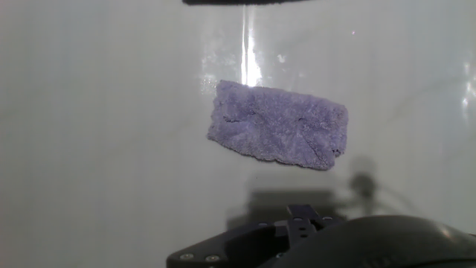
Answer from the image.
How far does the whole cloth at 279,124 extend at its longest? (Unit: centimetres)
approx. 15.4 centimetres
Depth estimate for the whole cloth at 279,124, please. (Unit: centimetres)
approx. 35.5 centimetres
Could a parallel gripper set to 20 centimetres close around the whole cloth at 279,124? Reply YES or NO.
YES
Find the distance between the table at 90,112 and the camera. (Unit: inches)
approx. 15.9 inches
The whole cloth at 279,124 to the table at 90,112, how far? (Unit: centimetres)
approx. 22.7 centimetres
